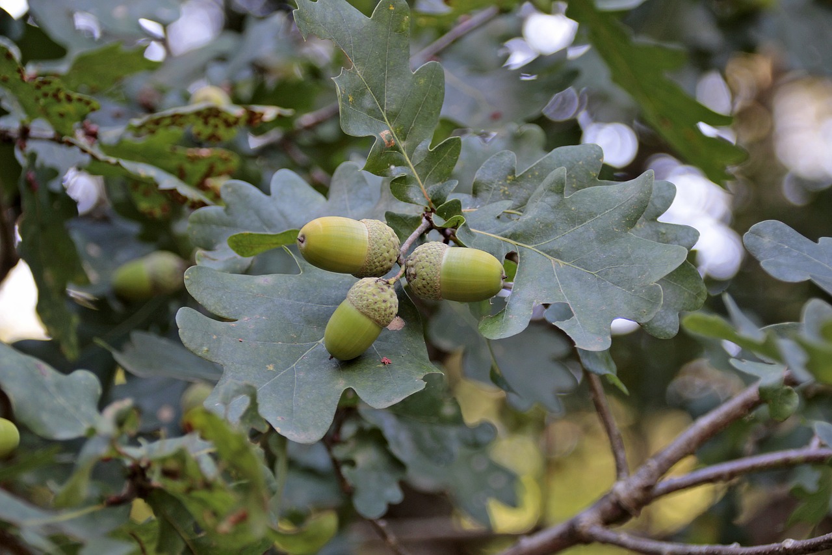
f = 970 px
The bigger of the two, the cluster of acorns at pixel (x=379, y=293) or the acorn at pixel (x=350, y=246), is the cluster of acorns.
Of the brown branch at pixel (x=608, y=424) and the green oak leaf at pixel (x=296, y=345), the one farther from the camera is the brown branch.
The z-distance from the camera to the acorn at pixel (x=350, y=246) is 10 in.
